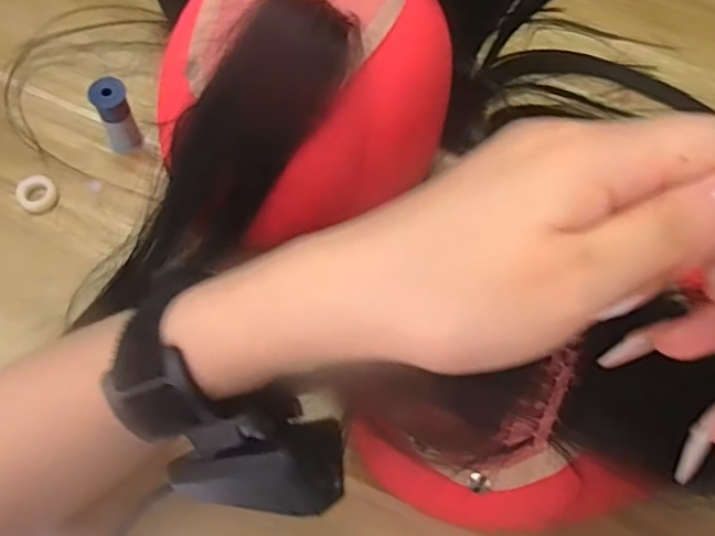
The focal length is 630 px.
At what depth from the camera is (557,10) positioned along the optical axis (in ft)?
1.607

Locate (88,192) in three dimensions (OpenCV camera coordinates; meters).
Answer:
(-0.174, -0.049, 0.397)

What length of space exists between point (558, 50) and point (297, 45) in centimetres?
25.7

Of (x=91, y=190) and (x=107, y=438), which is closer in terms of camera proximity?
(x=107, y=438)

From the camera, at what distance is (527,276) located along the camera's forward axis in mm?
157

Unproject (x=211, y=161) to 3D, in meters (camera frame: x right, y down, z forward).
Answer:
(-0.074, -0.054, 0.312)

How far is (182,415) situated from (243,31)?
18.8cm

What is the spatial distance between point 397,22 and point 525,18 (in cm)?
20.4

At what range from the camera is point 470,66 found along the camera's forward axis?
1.509 ft

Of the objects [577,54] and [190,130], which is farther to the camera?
[577,54]

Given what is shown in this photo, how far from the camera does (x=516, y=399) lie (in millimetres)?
259

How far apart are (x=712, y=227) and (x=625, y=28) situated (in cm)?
38.2

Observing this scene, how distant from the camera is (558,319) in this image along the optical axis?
15.9 cm

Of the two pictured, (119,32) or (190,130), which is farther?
(119,32)

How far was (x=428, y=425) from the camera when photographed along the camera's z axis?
0.270 metres

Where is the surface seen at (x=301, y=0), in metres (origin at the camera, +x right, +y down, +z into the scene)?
(-0.027, -0.128, 0.297)

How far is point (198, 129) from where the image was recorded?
1.020 ft

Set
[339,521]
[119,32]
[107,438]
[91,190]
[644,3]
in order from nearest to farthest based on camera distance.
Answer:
[107,438] < [339,521] < [91,190] < [119,32] < [644,3]

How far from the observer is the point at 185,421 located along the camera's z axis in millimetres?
207

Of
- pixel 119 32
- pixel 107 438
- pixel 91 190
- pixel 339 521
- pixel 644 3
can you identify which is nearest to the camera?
pixel 107 438

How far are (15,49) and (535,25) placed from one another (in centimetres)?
38.0

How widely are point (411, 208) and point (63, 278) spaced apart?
27.4 centimetres

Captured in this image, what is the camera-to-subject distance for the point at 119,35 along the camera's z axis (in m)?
0.446
